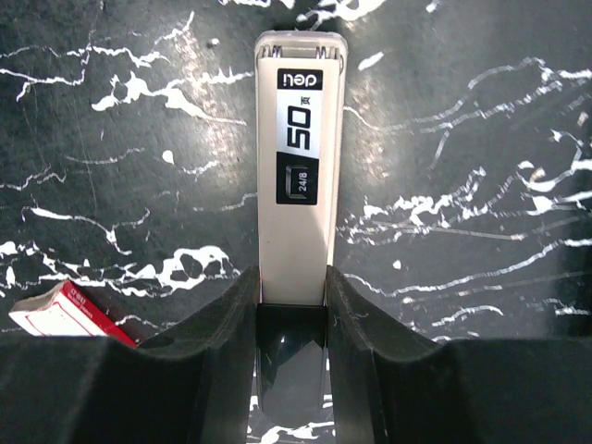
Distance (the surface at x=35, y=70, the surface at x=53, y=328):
14.2 cm
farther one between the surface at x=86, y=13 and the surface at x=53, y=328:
The surface at x=53, y=328
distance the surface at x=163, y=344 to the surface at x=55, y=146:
13.6 cm
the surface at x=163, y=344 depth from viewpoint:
7.1 cm
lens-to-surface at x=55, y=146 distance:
16.2 cm
